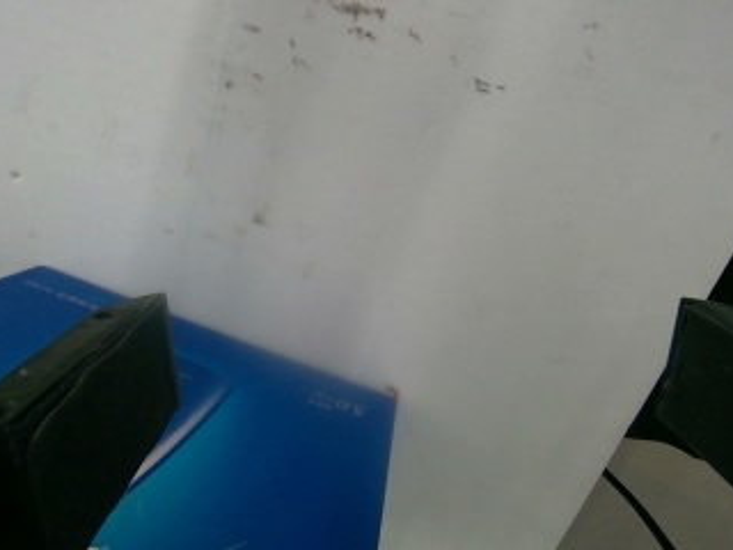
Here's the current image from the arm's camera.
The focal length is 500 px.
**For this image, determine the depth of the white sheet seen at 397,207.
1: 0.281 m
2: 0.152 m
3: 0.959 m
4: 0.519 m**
1: 0.281 m

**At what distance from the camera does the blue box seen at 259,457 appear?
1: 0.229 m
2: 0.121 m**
1: 0.229 m

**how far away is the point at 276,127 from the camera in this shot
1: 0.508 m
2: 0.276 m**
2: 0.276 m

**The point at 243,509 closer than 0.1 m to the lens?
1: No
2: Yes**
1: No

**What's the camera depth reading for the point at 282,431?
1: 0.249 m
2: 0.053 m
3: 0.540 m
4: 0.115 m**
1: 0.249 m

